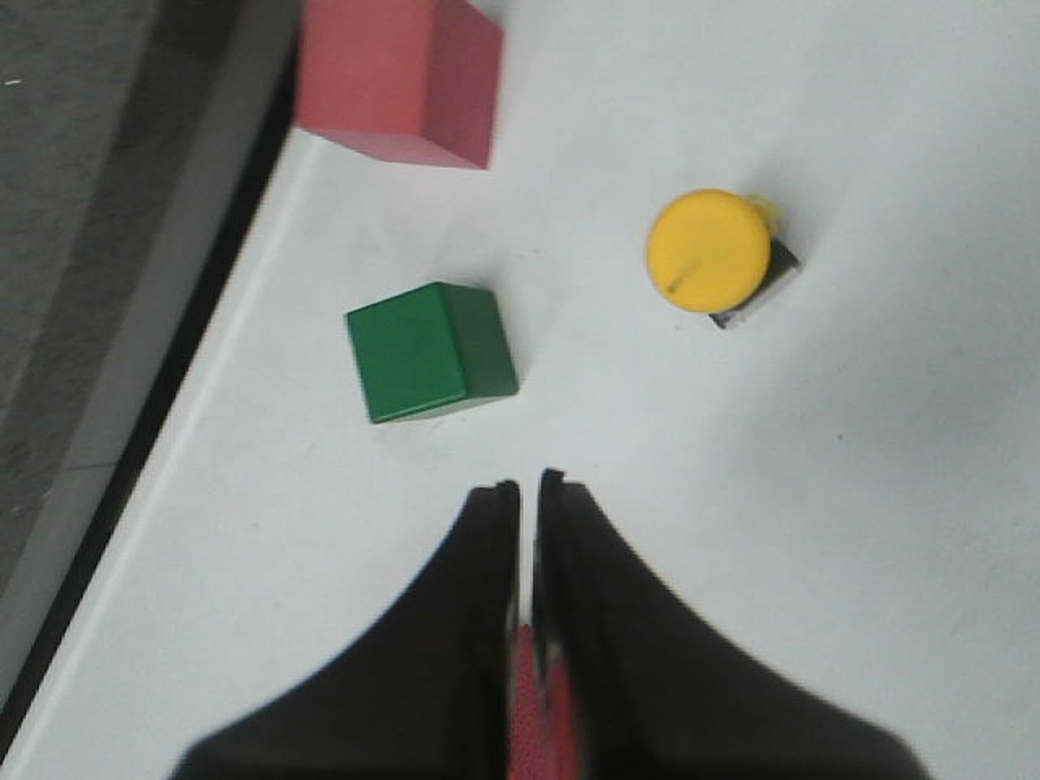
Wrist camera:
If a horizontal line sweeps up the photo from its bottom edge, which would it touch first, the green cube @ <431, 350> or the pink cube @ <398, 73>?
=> The green cube.
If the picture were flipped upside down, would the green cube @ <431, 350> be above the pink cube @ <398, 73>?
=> Yes.
